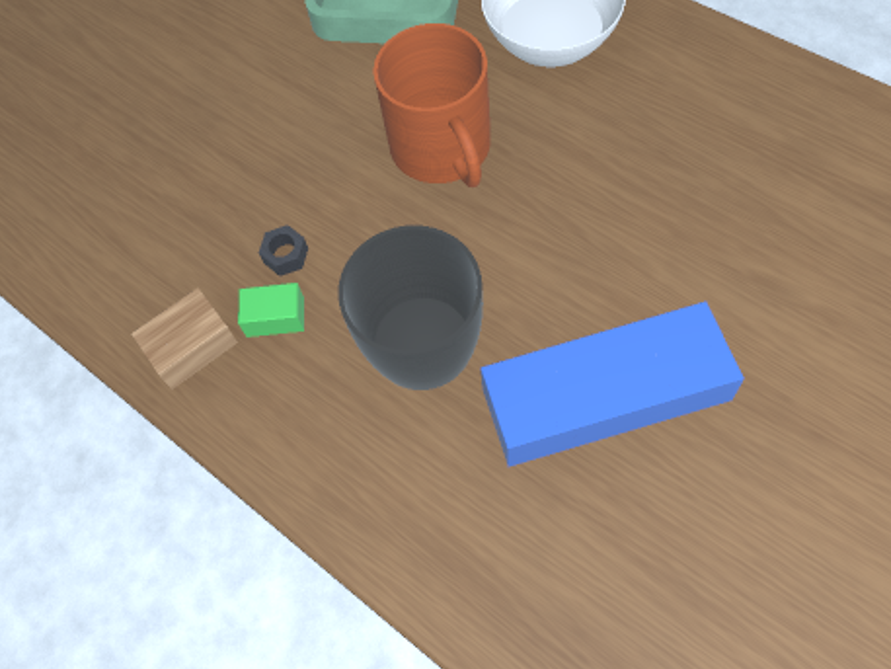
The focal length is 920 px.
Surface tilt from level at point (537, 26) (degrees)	0
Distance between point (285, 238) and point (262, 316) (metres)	0.078
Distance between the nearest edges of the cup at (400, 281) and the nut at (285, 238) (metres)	0.071
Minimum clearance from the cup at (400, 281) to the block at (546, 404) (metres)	0.012
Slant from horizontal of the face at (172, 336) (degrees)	0
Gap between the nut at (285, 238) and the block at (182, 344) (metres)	0.052
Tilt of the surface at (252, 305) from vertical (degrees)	90
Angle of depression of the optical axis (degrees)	65
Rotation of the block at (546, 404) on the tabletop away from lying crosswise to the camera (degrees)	16
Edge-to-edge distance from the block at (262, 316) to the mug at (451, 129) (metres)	0.133
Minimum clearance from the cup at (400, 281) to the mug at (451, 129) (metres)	0.069
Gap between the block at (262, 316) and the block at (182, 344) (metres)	0.008
